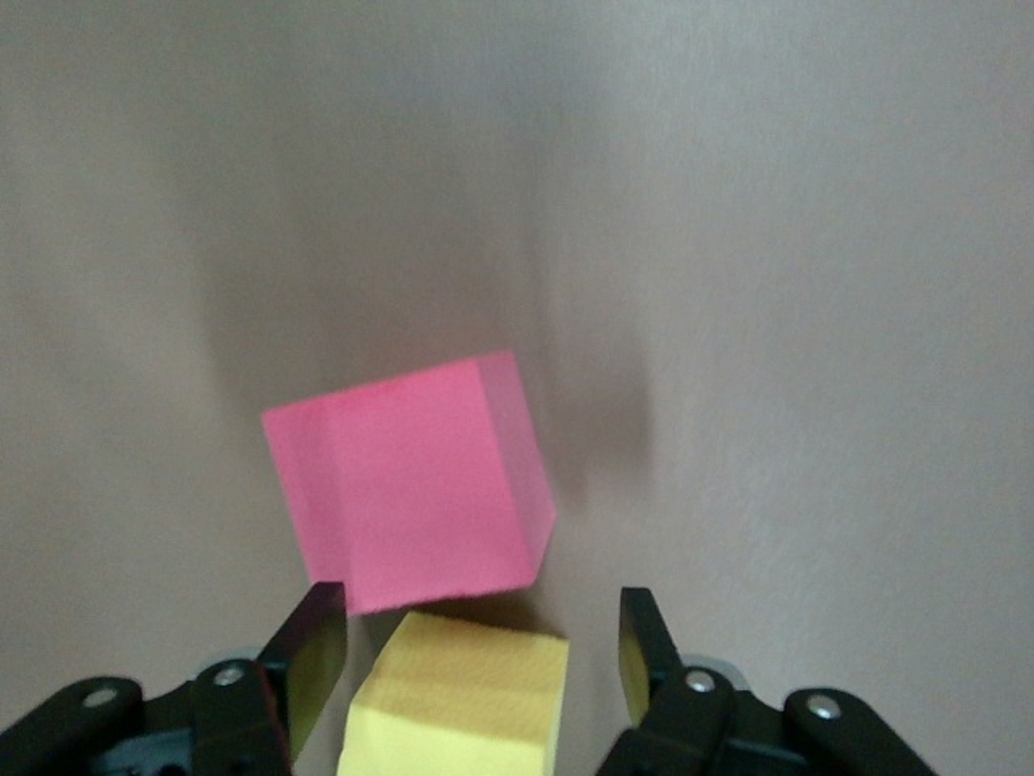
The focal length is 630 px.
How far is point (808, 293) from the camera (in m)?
0.196
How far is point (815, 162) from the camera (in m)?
0.191
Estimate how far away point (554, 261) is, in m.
0.206
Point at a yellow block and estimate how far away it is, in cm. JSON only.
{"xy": [461, 699], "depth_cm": 17.5}
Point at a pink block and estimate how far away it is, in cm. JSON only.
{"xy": [414, 480], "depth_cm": 16.0}
